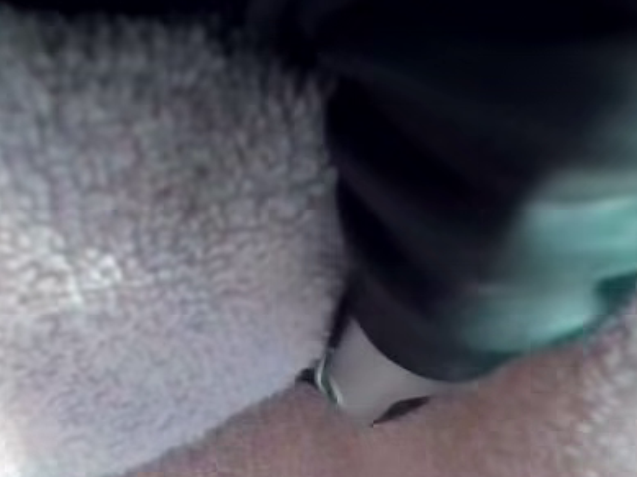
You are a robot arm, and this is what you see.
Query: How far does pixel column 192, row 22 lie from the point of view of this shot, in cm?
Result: 7.7
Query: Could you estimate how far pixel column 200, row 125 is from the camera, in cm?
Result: 7.8
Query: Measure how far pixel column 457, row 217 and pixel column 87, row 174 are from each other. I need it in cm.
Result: 5.4
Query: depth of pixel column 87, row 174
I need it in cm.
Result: 7.5
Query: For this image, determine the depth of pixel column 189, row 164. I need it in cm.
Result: 7.9
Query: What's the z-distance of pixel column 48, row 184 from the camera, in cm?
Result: 7.3
